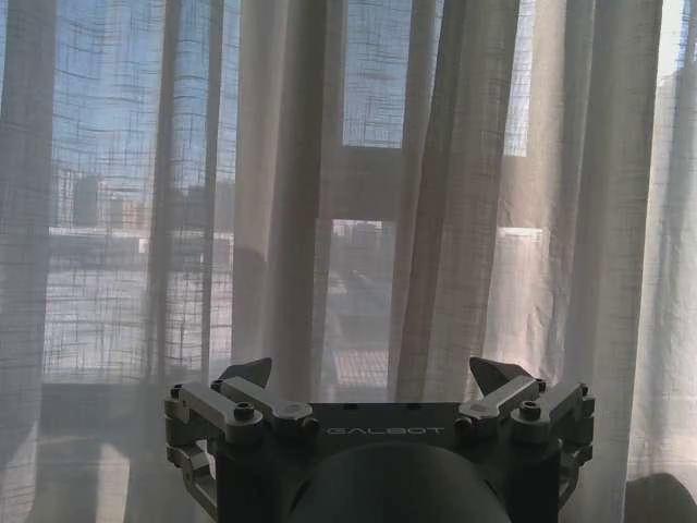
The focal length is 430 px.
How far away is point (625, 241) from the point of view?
62.2 cm

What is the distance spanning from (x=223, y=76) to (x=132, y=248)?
25.5cm

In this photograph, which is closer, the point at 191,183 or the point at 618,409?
the point at 191,183

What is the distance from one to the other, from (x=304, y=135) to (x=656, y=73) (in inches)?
19.40

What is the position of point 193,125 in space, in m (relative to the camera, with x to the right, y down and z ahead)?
(-0.186, -0.168, 0.508)

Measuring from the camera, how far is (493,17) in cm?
55.9

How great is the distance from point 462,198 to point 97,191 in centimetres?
48.0

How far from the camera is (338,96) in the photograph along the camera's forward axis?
570 millimetres

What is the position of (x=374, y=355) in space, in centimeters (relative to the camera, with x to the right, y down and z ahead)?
(3.2, 11.9, 58.3)

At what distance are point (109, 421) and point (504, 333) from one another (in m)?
0.551

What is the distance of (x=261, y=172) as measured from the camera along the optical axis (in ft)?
1.947

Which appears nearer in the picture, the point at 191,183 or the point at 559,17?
the point at 191,183

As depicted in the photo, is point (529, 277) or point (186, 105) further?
point (529, 277)

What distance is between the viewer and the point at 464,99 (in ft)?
1.837

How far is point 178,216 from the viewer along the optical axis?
512mm

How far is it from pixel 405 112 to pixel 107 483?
62.7 centimetres

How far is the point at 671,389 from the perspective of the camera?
0.657m

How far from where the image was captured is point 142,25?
0.560 meters

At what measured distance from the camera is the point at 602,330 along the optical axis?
62.2cm

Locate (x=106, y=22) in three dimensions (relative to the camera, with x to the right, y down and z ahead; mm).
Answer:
(-318, -319, 556)

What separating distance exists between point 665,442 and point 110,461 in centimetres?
80.8
